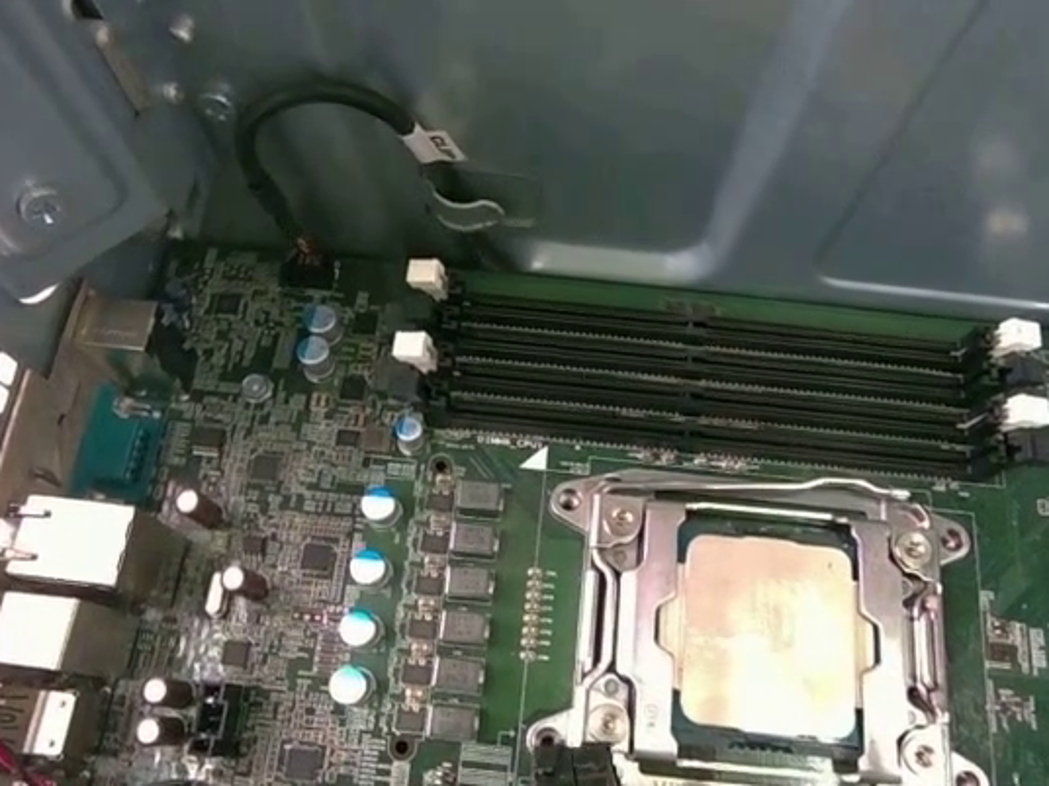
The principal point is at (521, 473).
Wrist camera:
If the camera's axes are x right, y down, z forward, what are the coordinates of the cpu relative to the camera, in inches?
2.1, 1.4, 6.8
